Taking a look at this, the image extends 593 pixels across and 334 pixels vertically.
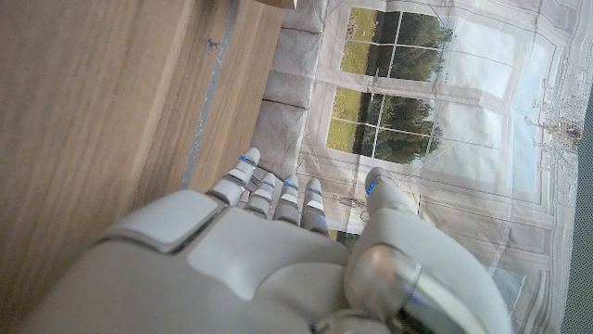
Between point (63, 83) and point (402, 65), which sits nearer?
point (63, 83)

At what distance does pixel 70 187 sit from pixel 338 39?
0.583 m

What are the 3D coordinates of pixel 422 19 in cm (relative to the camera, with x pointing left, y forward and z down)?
(-30.0, 50.7, -35.0)

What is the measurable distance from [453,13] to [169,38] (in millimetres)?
641

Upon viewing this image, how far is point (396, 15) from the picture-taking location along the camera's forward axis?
1.690 feet

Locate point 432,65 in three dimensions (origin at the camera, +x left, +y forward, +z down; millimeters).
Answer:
(-324, 505, -246)

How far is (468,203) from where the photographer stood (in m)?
0.512

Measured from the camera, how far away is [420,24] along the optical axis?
50.7cm

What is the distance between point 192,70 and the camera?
0.207 m

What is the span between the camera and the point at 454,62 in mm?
498

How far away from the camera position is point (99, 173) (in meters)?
0.135

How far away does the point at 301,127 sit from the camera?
53.4 centimetres

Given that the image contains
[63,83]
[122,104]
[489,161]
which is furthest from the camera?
[489,161]

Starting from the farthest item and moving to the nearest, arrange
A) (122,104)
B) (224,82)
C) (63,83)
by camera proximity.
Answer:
(224,82) → (122,104) → (63,83)

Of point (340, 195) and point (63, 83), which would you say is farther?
point (340, 195)

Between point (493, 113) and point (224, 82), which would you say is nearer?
point (224, 82)

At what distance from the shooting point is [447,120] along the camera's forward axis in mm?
503

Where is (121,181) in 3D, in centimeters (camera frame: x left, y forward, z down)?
(13.4, 15.4, 0.5)

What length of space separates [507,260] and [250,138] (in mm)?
693

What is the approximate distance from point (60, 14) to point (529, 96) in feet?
2.759

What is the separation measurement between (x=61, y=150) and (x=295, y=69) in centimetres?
50.4

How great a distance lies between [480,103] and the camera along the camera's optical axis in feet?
1.619

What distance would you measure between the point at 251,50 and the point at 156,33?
0.779 feet
